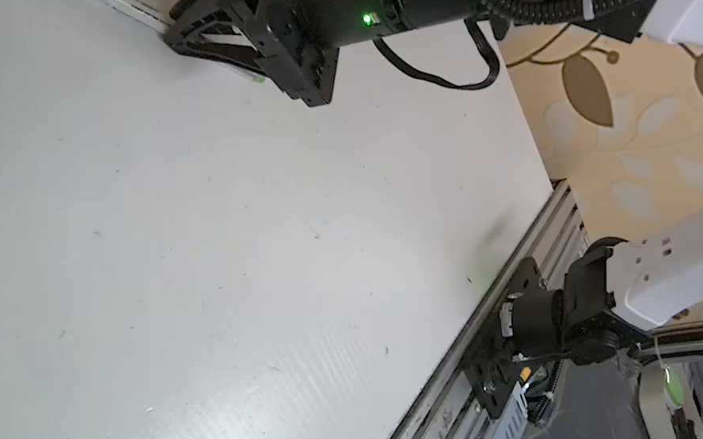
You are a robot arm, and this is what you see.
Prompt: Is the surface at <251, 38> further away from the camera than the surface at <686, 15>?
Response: Yes.

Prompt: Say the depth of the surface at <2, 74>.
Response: 29.5 cm.

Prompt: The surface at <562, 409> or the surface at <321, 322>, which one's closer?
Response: The surface at <321, 322>.

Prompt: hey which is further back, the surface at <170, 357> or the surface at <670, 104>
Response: The surface at <670, 104>.

